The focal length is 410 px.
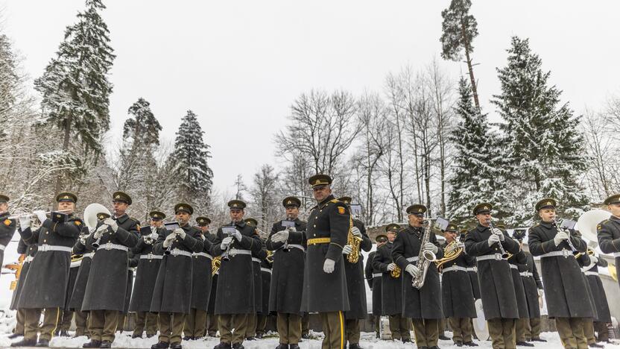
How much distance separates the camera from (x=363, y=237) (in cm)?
800

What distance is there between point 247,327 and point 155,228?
3.11 m

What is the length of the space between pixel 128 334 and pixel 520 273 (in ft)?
30.0

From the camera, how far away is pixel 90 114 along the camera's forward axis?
24.7 meters

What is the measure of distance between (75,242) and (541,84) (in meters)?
27.0

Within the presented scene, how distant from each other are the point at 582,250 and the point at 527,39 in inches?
947

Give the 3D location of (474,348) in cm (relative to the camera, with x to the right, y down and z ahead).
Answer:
(323, 342, 802)

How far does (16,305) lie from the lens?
681 centimetres

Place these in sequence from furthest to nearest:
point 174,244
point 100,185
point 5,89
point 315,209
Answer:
point 100,185, point 5,89, point 174,244, point 315,209

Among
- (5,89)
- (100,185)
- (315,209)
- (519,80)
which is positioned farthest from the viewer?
(100,185)

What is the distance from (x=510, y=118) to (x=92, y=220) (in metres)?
25.3

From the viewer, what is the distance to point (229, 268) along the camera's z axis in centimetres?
735

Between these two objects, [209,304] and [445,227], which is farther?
[209,304]

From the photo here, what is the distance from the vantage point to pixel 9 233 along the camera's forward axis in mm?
7320

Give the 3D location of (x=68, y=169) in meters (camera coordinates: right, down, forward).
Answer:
(-14.00, -0.28, 23.70)

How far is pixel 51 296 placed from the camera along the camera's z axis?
6586mm

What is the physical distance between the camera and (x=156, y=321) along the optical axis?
891 centimetres

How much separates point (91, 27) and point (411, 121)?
23085 millimetres

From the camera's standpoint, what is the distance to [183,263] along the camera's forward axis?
7.50 metres

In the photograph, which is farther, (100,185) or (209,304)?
(100,185)

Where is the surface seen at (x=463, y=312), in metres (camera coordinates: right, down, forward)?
(3.21, 2.86, 8.50)

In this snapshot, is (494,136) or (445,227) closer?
(445,227)

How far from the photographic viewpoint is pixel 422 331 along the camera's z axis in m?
6.98
